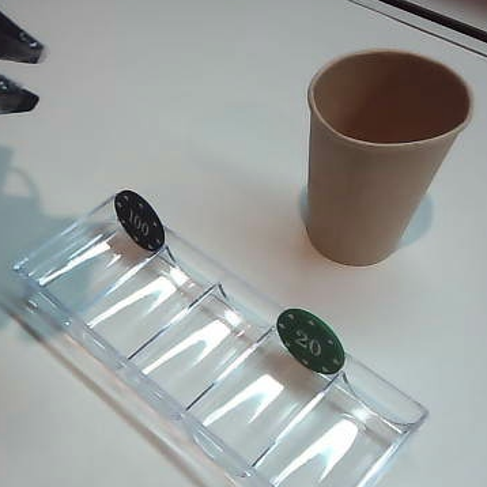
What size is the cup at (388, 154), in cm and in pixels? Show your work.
Physical size ~ 10.5 cm
Opposite edges: (388, 255), (390, 51)
Size in the image = sqrt((390 - 388)**2 + (255 - 51)**2) = 204 px
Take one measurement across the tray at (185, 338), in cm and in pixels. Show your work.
Physical size ~ 22.4 cm
Opposite edges: (44, 243), (372, 484)
Size in the image = sqrt((372 - 44)**2 + (484 - 243)**2) = 407 px
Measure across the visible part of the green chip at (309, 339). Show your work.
Physical size ~ 3.8 cm
Opposite edges: (282, 313), (339, 369)
Size in the image = sqrt((339 - 282)**2 + (369 - 313)**2) = 80 px
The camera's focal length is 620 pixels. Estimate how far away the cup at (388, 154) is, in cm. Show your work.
Depth = focal length * physical size / size in the image = 620 * 10.5 / 204 = 31.9 cm
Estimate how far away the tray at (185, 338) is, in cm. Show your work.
Depth = focal length * physical size / size in the image = 620 * 22.4 / 407 = 34.1 cm
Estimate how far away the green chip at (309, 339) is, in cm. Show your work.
Depth = focal length * physical size / size in the image = 620 * 3.8 / 80 = 29.4 cm
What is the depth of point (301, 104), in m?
0.437
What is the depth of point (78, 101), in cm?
44.8
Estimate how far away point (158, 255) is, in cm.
36.1
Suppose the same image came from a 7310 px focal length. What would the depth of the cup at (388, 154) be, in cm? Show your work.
Depth = focal length * physical size / size in the image = 7310 * 10.5 / 204 = 376.2 cm
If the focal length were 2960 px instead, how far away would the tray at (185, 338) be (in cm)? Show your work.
Depth = focal length * physical size / size in the image = 2960 * 22.4 / 407 = 162.9 cm
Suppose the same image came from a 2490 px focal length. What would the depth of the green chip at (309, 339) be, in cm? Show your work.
Depth = focal length * physical size / size in the image = 2490 * 3.8 / 80 = 118.3 cm
